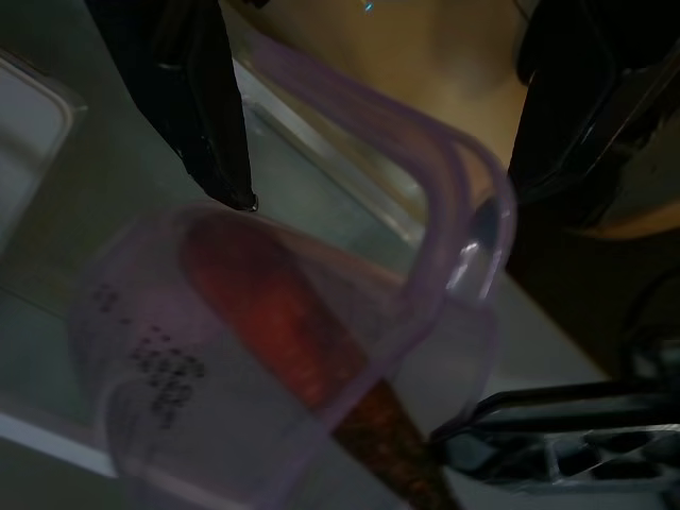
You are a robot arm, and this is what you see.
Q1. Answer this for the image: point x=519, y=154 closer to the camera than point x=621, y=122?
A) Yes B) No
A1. B) No

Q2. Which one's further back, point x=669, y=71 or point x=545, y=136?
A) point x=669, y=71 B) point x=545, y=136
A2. B) point x=545, y=136

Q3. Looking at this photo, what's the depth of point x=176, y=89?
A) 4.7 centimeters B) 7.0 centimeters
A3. B) 7.0 centimeters

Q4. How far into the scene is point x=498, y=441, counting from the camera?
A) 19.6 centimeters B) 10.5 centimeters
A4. B) 10.5 centimeters

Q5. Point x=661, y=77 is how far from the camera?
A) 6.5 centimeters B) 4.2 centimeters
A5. A) 6.5 centimeters

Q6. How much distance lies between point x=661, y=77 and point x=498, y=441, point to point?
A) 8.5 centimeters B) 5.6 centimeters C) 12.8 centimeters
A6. A) 8.5 centimeters

